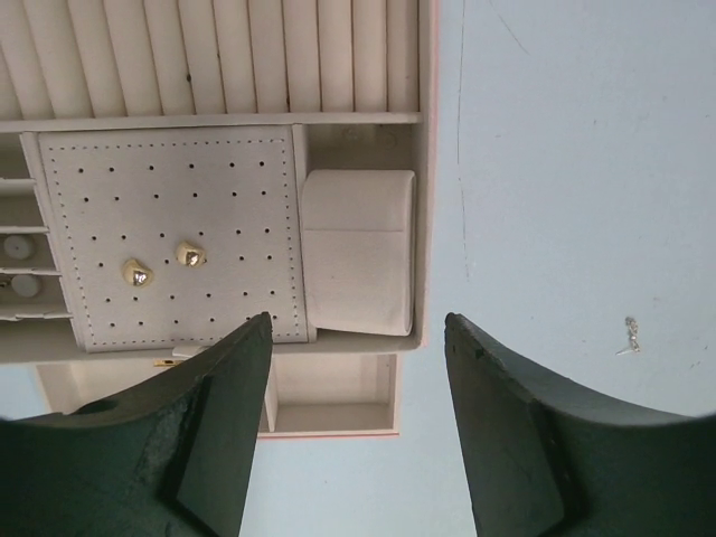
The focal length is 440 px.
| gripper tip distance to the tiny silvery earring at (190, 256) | 85 millimetres |
